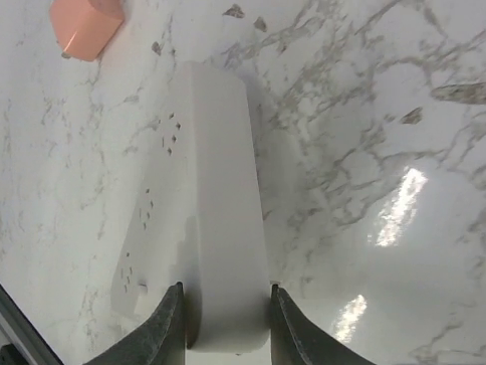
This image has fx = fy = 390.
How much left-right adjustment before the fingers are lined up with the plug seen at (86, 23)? 9.3 cm left
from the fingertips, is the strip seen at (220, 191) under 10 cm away Yes
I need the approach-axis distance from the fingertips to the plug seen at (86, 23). 18.9 cm
